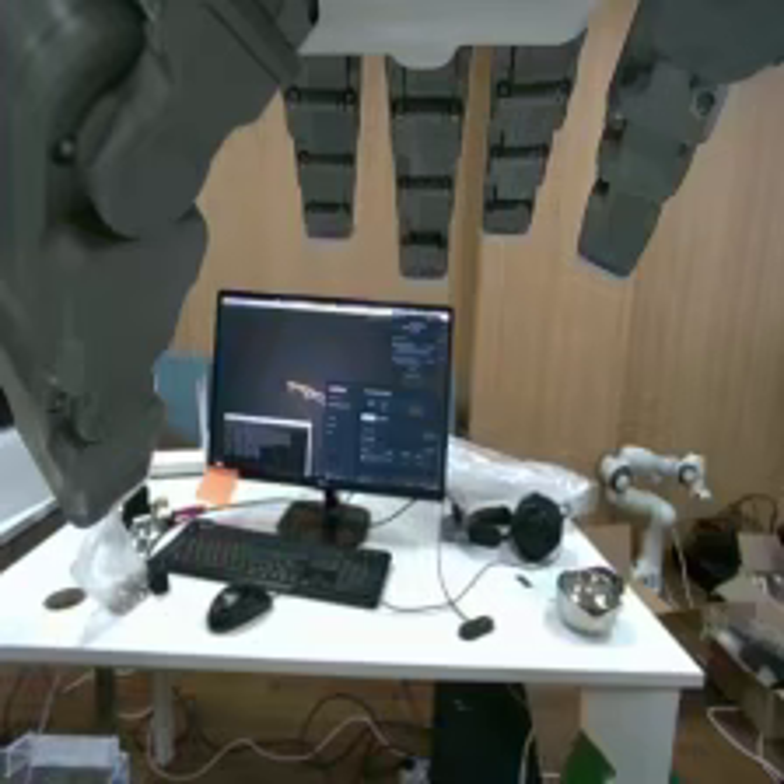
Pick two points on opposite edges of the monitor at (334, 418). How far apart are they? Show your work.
Actual span ≈ 54.8 cm
Edges: (210, 409), (447, 427)
Apparent span = sqrt((447 - 210)^2 + (427 - 409)^2) = 238 px
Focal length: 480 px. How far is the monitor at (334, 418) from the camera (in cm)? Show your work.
Depth = focal length * actual span / apparent span = 480 * 54.8 / 238 = 110.5 cm
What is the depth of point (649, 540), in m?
2.54
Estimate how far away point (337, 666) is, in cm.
72.9
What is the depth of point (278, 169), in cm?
268.9
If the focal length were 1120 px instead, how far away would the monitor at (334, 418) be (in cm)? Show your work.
Depth = focal length * actual span / apparent span = 1120 * 54.8 / 238 = 257.9 cm
